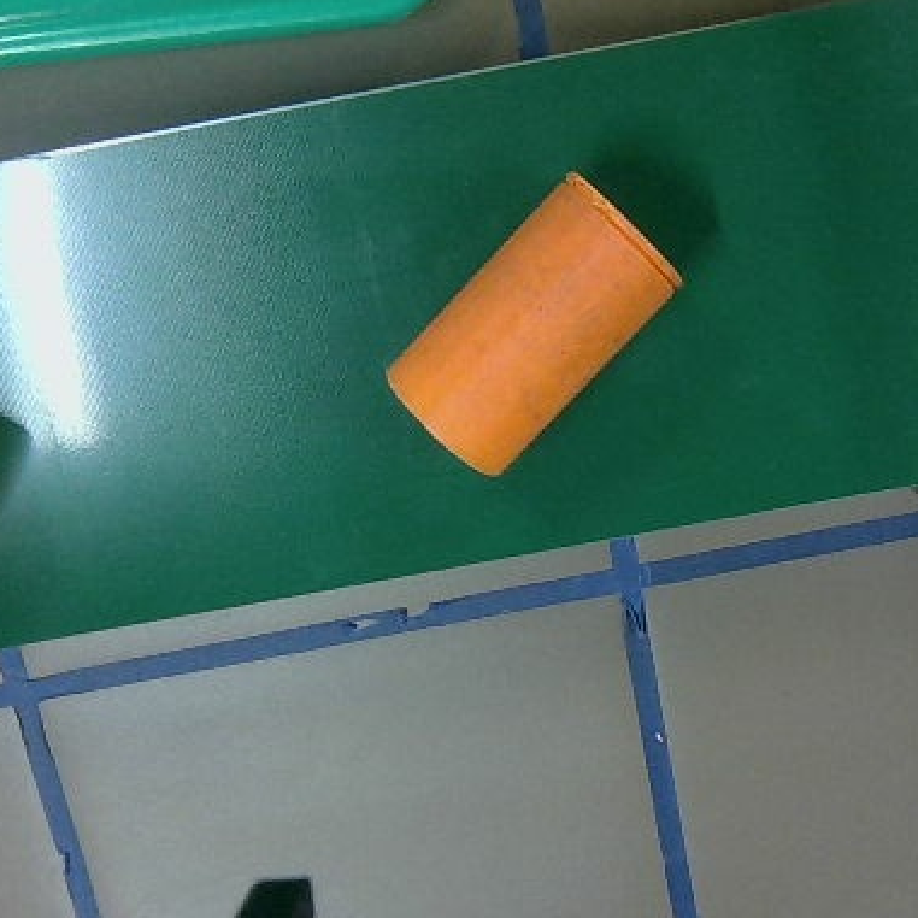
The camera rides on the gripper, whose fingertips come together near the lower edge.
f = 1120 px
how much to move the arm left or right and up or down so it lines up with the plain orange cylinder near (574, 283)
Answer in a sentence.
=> To line the gripper up with the plain orange cylinder near (574, 283), it should move 0.010 m to the left and 0.099 m up.
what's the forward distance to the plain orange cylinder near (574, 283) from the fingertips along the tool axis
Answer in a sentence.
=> Measured along the approach axis, the fingertips are short of the plain orange cylinder near (574, 283) by 0.170 m.
